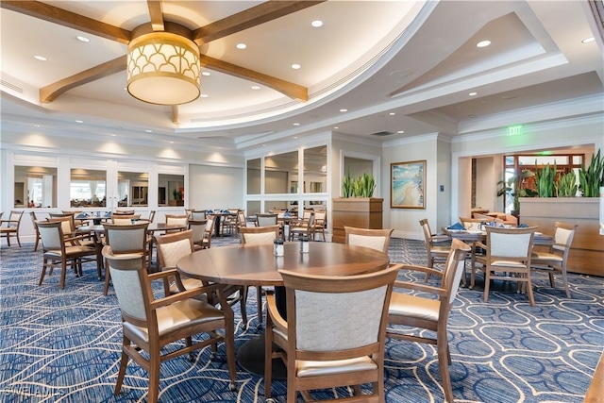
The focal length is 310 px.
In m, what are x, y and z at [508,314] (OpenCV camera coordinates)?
(2.16, 1.18, 3.25)

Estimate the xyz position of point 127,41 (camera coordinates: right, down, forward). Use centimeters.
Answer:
(-245, -226, 437)

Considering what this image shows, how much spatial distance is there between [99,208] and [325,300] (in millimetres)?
10058

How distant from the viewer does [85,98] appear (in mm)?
7559

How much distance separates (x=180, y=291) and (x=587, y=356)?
10.3 ft

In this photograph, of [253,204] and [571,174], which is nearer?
[571,174]

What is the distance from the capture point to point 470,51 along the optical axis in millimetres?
4754

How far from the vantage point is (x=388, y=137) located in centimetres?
942

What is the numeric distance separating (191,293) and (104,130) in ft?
29.7

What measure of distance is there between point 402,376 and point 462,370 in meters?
0.45

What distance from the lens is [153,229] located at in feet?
14.5

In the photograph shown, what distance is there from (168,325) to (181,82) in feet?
10.7

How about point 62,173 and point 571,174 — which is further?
point 62,173

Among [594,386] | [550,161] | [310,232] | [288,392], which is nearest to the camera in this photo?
[288,392]

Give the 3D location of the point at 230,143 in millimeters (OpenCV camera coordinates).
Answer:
(-2631, -2126, 11477)

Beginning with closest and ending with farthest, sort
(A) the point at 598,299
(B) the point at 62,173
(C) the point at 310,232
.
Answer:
(A) the point at 598,299 < (C) the point at 310,232 < (B) the point at 62,173

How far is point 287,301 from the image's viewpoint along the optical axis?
4.34 ft

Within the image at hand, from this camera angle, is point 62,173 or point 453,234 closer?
point 453,234

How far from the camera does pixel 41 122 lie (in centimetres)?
791

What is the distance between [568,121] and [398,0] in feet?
20.1

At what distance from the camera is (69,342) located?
2584mm

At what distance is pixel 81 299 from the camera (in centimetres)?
365

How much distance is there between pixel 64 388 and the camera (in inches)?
77.1
